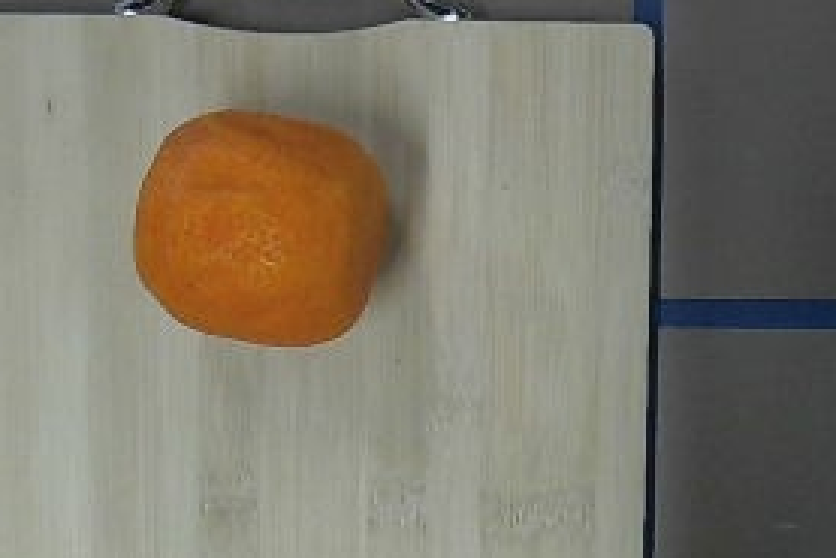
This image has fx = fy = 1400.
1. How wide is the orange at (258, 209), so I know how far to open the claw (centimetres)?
7.4 cm
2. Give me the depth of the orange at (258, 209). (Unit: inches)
15.9 in
